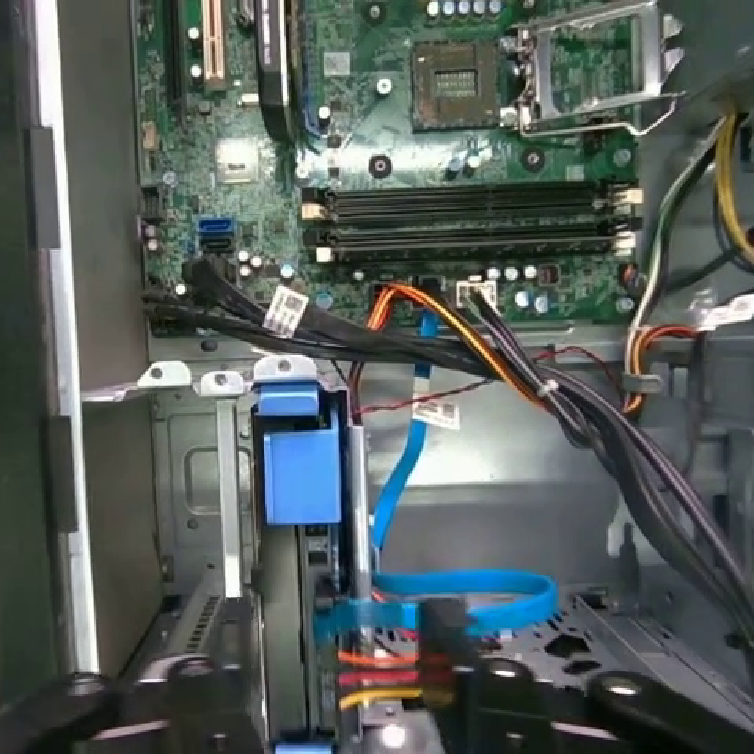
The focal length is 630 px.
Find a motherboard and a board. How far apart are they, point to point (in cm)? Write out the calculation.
Motherboard: at (335, 148), depth ≈ 30.9 cm
Board: at (212, 164), depth ≈ 31.1 cm
Gap in the image plane ≈ 6.1 cm
Depth gap = 31.1 - 30.9 = 0.2 cm
Straight-line distance = √(gap in the image plane² + depth gap²) = √(6.1² + 0.2²) = 6.1 cm
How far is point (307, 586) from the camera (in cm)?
18.3
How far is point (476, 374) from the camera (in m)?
0.267
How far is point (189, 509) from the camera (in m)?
0.332
